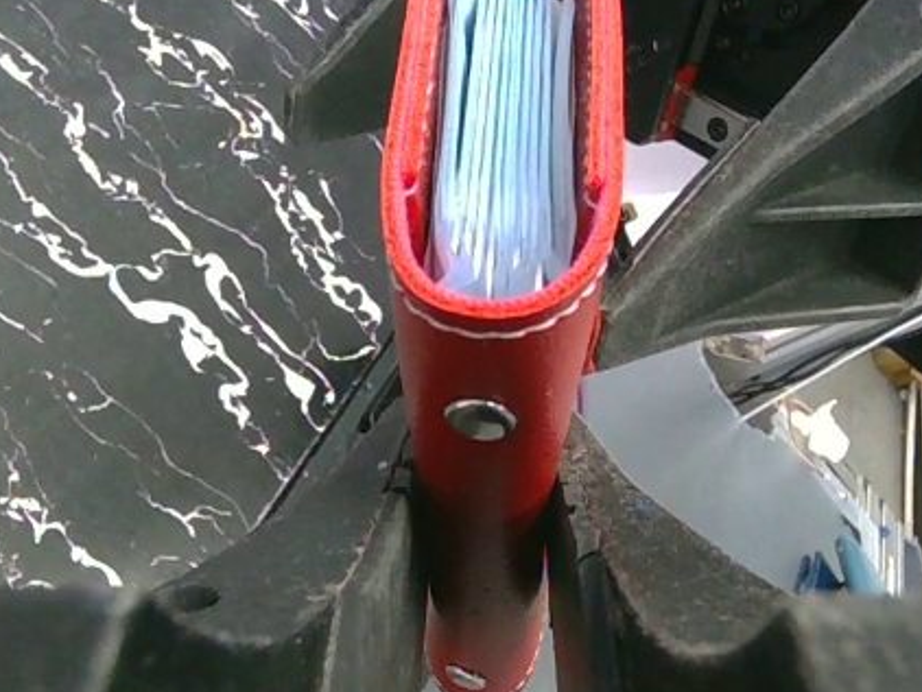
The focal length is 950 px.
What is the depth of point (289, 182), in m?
0.571
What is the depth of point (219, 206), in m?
0.523
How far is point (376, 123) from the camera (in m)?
0.207
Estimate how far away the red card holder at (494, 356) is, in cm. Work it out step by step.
True size ≈ 1.9 cm
Edges: (395, 294), (600, 308)
Apparent size = √((600 − 395)² + (308 − 294)²) = 205 px
Distance = focal length × true size ÷ apparent size = 950 × 1.9 ÷ 205 = 8.8 cm
